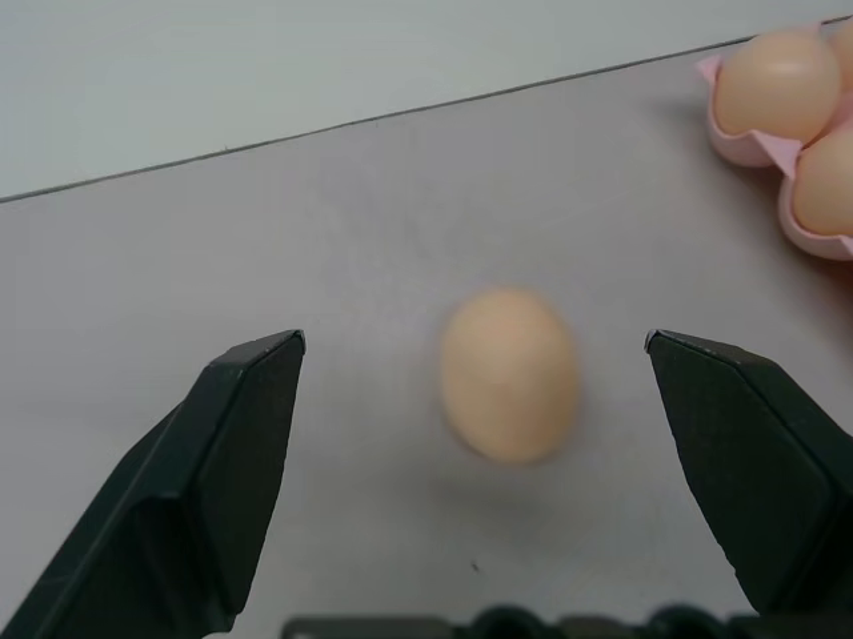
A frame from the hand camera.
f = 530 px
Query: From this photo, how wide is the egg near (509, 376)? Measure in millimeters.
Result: Approximately 42 millimeters.
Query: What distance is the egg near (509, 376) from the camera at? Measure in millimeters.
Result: Approximately 141 millimeters.
